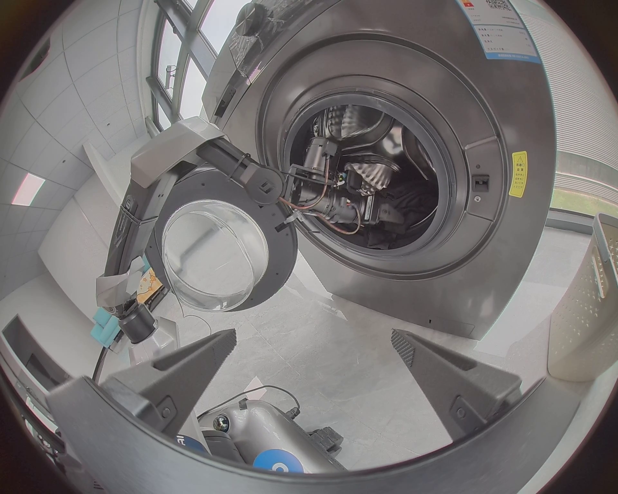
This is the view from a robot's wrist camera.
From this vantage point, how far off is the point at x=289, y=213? 17 in.
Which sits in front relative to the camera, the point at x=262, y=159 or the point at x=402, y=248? The point at x=402, y=248.
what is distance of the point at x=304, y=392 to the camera 18 in.
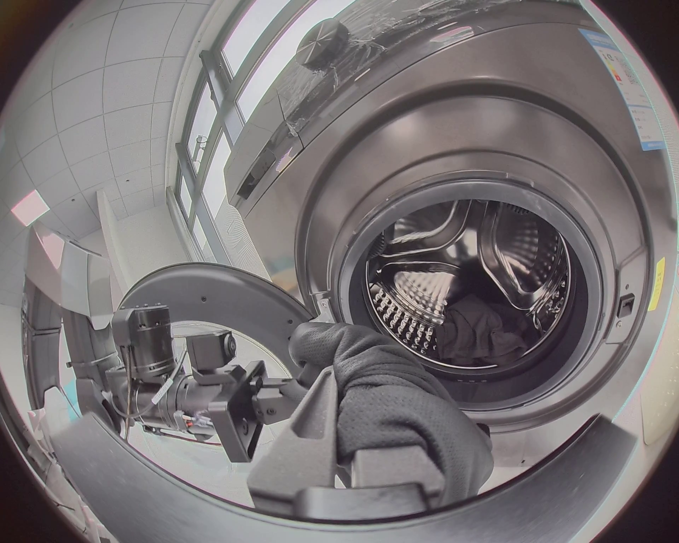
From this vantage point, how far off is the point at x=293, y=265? 11 in.
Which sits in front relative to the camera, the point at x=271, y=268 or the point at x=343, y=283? The point at x=343, y=283.
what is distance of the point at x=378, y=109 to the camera 5 in.
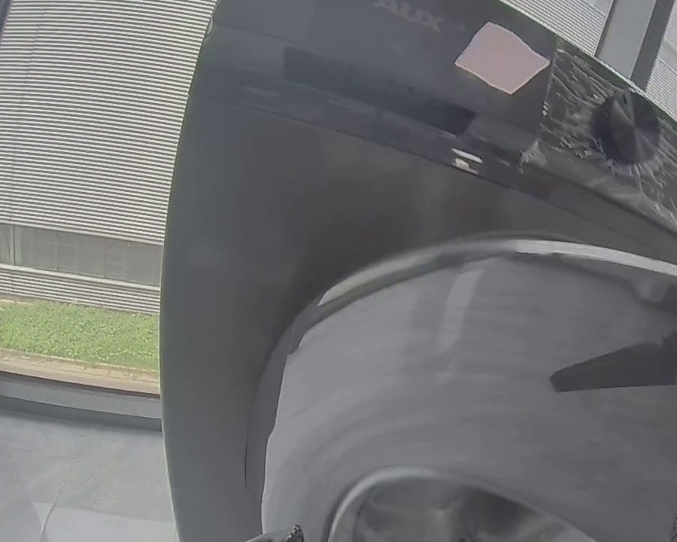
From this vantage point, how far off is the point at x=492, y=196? 10 in.
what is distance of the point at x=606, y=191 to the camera 10 in.
